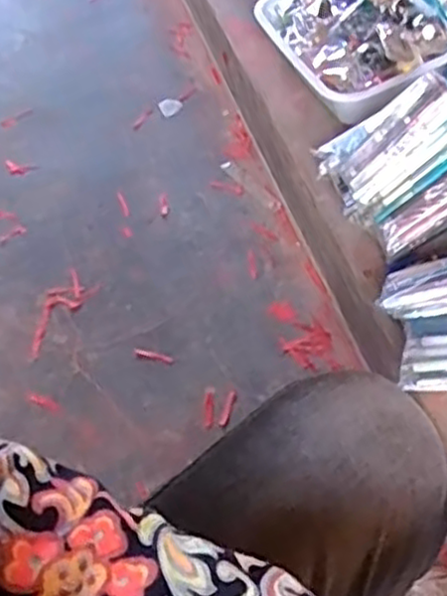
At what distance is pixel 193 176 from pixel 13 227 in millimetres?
320

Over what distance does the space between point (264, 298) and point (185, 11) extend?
663 millimetres

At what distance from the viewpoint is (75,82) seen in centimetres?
140.4

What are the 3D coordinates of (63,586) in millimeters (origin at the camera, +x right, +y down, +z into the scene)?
(-65, 117, 298)

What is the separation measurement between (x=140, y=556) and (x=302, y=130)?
0.736 m

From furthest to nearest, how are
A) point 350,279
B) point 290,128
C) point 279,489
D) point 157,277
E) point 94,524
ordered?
point 157,277 > point 290,128 > point 350,279 > point 279,489 > point 94,524

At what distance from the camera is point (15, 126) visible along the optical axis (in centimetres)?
137.4

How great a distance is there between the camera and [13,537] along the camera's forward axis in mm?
302

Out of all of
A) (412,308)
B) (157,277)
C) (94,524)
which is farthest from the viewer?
(157,277)

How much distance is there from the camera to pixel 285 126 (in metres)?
0.976

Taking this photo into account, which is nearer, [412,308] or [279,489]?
[279,489]

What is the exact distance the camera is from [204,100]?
130.1 cm

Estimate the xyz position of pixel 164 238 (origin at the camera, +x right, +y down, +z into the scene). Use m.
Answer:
(-0.094, -0.096, 1.153)

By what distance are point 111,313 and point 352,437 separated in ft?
2.419

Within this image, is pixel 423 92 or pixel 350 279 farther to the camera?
pixel 350 279

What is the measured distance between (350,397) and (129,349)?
0.657 m

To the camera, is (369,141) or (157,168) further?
(157,168)

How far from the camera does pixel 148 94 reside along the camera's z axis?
1.365m

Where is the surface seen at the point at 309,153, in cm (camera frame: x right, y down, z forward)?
(11.1, -18.7, 90.5)

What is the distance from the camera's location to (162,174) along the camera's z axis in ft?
3.980

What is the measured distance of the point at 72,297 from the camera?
112.7cm

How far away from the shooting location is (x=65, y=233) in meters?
1.193
